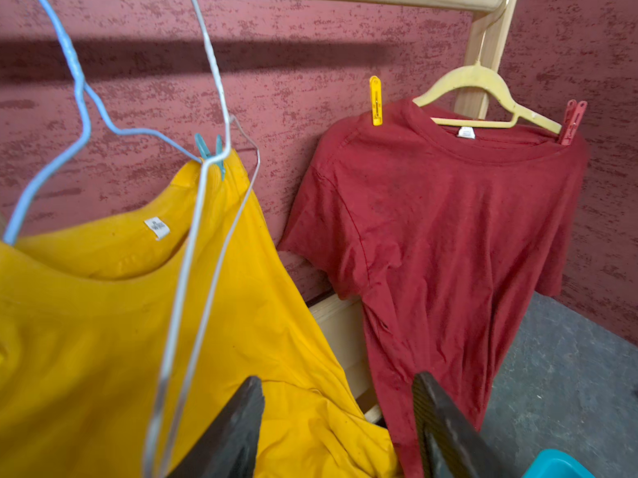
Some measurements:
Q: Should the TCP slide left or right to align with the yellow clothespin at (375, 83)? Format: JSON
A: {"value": "right"}
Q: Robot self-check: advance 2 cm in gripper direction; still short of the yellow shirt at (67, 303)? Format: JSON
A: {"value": true}
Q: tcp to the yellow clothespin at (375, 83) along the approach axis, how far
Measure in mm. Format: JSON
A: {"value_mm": 339}
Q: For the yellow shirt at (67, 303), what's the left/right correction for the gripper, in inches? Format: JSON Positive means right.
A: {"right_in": -5.4}
